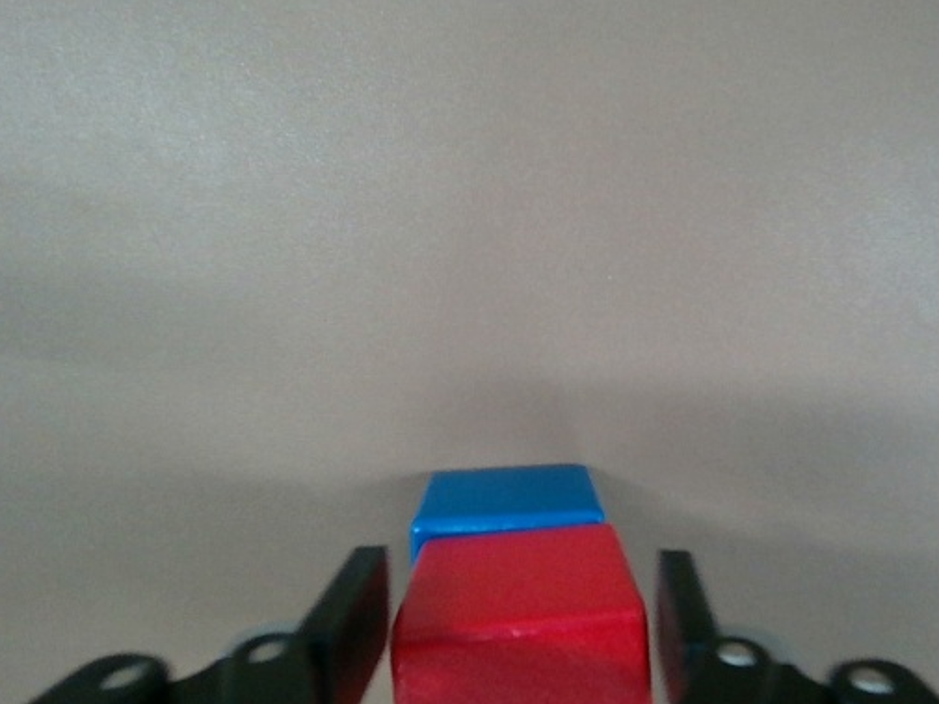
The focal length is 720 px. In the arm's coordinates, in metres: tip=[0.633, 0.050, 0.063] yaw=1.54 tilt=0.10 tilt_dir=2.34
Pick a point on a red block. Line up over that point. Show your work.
Red block: at (521, 667)
Going straight down, the gripper lands at: (528, 588)
Error right in the image: about -0.002 m
Error up in the image: about -0.003 m
Image right, in the arm's axes = (cos(yaw), sin(yaw)) = (cos(1.54), sin(1.54)) = (0.031, 1.000)
Image up, in the arm's axes = (-sin(yaw), cos(yaw)) = (-1.000, 0.031)
Move = error right * image right + error up * image up = -0.002 * (0.031, 1.000) + (-0.003) * (-1.000, 0.031) = (0.003, -0.002) m
Goal = tip + move = (0.633, 0.050) + (0.003, -0.002) = (0.636, 0.048) m
Length of the move = sqrt(0.003^2 + (-0.002)^2) = 0.004 m
Lined up to begin with (within 0.02 m)? 0.004 < 0.02, so yes
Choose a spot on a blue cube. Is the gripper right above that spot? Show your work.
Blue cube: at (504, 500)
Going straight down, the gripper lands at: (528, 588)
Error right in the image: about -0.005 m
Error up in the image: about 0.012 m
Image right, in the arm's axes = (cos(yaw), sin(yaw)) = (cos(1.54), sin(1.54)) = (0.031, 1.000)
Image up, in the arm's axes = (-sin(yaw), cos(yaw)) = (-1.000, 0.031)
Move = error right * image right + error up * image up = -0.005 * (0.031, 1.000) + 0.012 * (-1.000, 0.031) = (-0.012, -0.005) m
Goal = tip + move = (0.633, 0.050) + (-0.012, -0.005) = (0.621, 0.045) m
Length of the move = sqrt((-0.012)^2 + (-0.005)^2) = 0.013 m
Lined up (within 0.02 m)? 0.013 < 0.02, so yes
